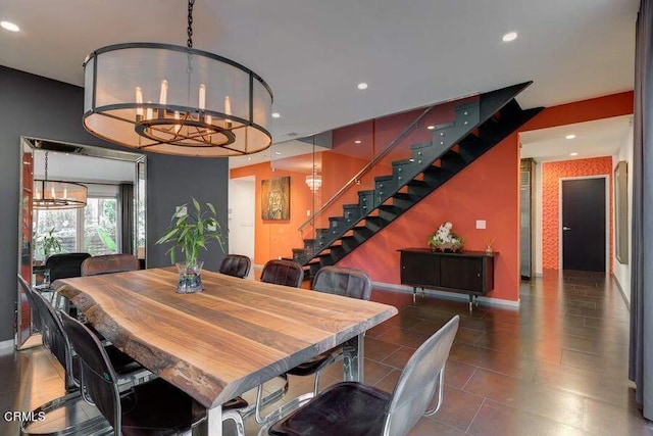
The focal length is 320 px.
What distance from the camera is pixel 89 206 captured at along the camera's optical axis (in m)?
3.71

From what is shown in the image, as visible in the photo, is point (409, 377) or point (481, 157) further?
point (481, 157)

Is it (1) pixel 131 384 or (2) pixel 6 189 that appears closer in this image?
(1) pixel 131 384

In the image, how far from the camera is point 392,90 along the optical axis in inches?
149

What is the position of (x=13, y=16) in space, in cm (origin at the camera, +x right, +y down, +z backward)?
(-230, -148, -235)

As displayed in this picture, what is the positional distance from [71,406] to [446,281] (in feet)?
14.0

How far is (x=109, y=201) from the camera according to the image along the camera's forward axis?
387cm

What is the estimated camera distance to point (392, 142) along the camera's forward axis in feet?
17.1

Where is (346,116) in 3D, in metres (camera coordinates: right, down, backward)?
(0.30, -1.51, -4.77)

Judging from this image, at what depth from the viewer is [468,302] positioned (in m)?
4.79

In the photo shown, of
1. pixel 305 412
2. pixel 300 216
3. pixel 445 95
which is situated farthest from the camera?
pixel 300 216

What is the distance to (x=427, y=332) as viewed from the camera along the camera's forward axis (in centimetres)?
355

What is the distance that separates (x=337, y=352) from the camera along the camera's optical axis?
186cm

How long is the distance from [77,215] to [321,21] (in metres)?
3.36

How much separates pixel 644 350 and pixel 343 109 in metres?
3.83

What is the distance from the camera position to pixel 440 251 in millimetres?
4855

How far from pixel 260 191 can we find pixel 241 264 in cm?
552

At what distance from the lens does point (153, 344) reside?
1151 mm

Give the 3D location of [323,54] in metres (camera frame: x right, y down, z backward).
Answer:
(-0.02, -1.52, -2.96)

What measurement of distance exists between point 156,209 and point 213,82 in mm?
2998

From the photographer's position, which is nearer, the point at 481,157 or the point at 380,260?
the point at 481,157

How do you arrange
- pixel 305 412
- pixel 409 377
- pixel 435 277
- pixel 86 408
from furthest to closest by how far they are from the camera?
pixel 435 277 > pixel 86 408 > pixel 305 412 > pixel 409 377

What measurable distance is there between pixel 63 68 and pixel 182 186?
1741 mm
